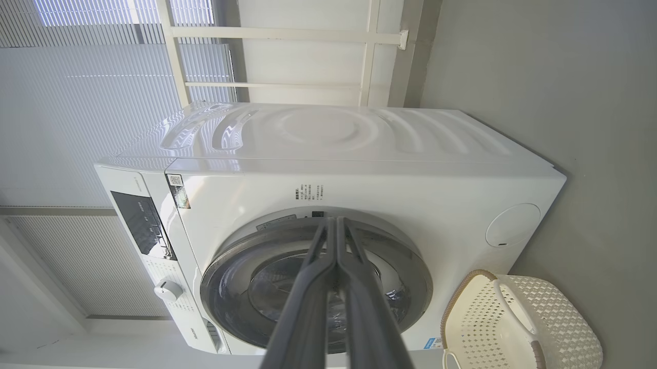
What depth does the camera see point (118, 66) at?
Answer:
Approximately 41.0 inches.
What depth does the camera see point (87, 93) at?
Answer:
Approximately 42.8 inches.
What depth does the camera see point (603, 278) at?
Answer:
Approximately 13.4 inches.
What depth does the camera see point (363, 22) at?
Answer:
Approximately 38.5 inches.
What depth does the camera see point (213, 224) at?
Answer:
Approximately 15.2 inches.
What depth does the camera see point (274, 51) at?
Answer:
Approximately 40.4 inches.
